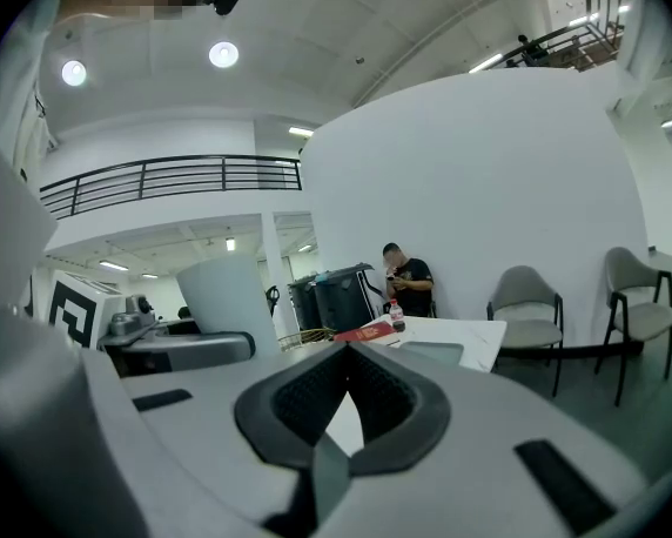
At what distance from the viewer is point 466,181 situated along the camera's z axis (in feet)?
3.66

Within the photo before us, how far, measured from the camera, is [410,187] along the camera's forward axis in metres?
1.55

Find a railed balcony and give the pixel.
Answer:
[177,176]

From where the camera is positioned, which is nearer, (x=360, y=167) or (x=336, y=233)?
(x=360, y=167)

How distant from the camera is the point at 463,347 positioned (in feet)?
1.59

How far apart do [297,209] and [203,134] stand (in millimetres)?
2721

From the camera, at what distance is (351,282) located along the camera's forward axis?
174.2cm

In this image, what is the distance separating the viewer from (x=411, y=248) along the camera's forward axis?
5.597 feet

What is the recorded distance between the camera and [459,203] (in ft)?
3.99

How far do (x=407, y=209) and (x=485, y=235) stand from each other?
784mm

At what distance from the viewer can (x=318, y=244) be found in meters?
3.23

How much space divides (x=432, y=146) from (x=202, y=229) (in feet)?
13.70

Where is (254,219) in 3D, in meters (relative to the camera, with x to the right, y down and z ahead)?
(-1.513, -0.906, 3.051)

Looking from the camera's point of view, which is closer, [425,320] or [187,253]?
[425,320]

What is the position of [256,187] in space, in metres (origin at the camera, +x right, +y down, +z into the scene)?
(-1.548, -1.560, 3.088)

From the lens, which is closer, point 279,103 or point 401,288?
point 401,288

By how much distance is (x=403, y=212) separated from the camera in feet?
5.53

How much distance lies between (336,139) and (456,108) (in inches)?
68.57
